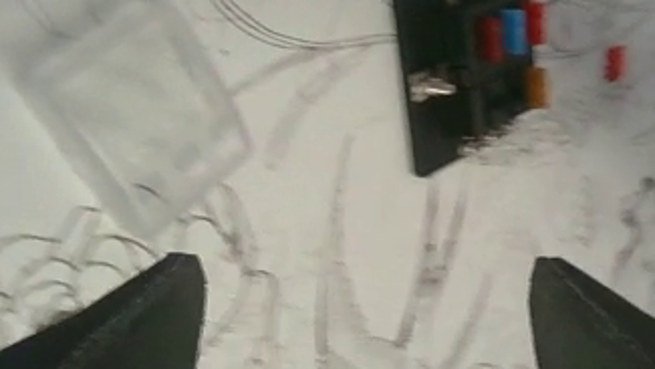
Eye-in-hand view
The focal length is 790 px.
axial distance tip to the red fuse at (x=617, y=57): 256 mm
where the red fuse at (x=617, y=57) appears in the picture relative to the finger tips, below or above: Above
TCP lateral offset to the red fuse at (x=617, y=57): Right 145 mm
